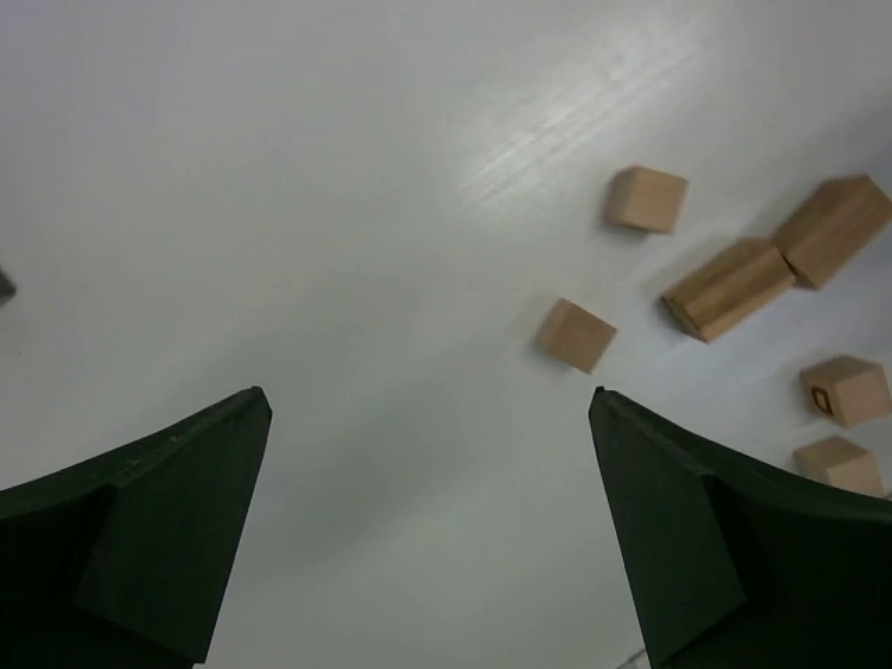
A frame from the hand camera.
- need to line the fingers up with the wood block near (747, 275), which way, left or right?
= right
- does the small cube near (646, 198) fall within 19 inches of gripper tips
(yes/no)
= yes
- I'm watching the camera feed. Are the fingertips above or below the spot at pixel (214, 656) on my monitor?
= above
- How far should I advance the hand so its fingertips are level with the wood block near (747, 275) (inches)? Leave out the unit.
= 5.2
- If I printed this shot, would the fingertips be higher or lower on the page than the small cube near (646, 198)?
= lower
